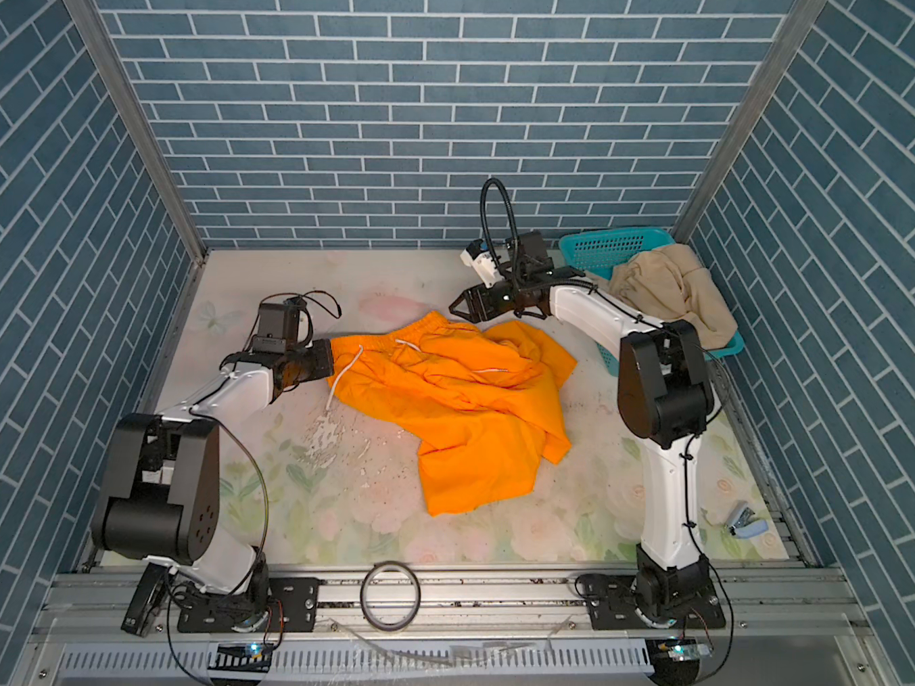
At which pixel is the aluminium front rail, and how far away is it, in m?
(450, 633), 0.734 m
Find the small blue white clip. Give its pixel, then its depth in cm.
(746, 525), 81.0 cm
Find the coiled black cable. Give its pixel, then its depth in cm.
(408, 619), 73.3 cm
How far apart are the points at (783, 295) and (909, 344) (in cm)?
24.4
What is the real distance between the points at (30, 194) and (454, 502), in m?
0.819
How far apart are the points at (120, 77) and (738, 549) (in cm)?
135.4
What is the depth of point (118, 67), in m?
0.920
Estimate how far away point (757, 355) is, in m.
0.973
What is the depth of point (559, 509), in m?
0.847
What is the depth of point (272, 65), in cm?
93.0
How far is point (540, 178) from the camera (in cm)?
112.2
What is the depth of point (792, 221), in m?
0.885
